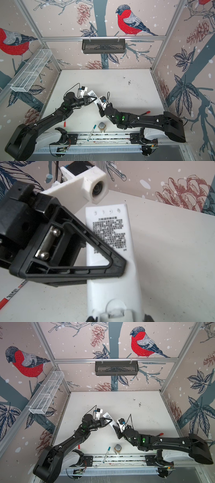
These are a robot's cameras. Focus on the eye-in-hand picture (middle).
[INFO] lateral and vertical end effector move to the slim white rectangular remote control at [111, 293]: left: 0.006 meters / up: 0.003 meters
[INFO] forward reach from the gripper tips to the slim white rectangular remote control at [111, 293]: 0.022 meters
